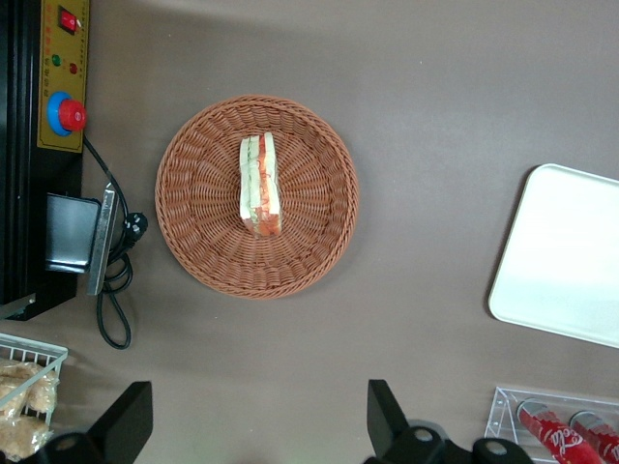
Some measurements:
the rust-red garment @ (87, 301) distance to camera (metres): not in frame
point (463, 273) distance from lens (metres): 0.615
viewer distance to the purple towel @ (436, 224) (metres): not in the image
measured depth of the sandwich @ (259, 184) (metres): 0.489
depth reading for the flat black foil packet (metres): not in frame
